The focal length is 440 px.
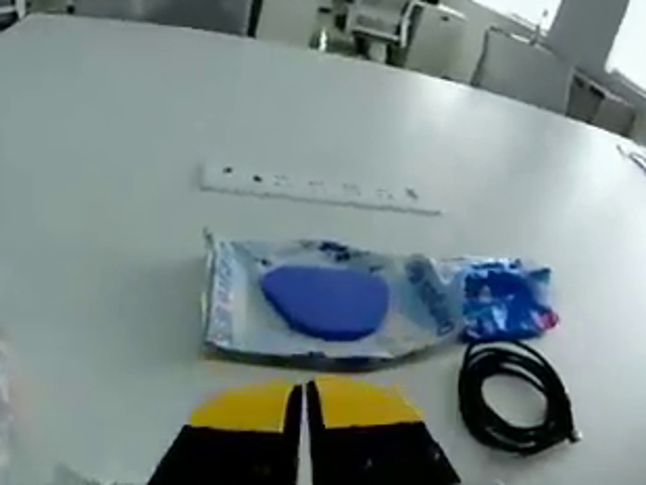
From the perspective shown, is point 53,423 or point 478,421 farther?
point 478,421

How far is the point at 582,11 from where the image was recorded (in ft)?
7.551

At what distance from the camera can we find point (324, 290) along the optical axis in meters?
0.357

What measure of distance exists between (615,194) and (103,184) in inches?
37.52

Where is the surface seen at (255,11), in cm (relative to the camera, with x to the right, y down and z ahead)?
(-46.5, -159.3, 272.8)

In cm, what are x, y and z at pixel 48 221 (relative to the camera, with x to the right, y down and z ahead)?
(-23.9, -1.2, 33.2)

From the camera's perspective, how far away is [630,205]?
792 millimetres

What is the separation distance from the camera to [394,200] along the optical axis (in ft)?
1.696

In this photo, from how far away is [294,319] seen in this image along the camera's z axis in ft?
1.062

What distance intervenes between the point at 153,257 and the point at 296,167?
8.86 inches

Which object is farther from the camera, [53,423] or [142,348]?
[142,348]

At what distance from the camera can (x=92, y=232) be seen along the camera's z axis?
342 mm

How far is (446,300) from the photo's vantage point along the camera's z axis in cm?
36.5

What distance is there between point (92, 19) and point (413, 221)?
2.634 ft

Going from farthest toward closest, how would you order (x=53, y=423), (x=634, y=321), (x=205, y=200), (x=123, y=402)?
1. (x=634, y=321)
2. (x=205, y=200)
3. (x=123, y=402)
4. (x=53, y=423)

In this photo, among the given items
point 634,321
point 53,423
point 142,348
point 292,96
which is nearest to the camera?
point 53,423

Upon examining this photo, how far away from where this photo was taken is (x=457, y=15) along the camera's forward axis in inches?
117.71

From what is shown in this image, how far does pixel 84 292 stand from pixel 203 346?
100 millimetres

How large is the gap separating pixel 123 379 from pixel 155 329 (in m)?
0.047

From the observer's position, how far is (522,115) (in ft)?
3.398

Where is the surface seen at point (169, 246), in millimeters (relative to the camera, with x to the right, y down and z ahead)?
(-130, 5, 360)

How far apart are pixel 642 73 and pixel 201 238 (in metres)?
2.772

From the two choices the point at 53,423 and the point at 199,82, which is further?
the point at 199,82
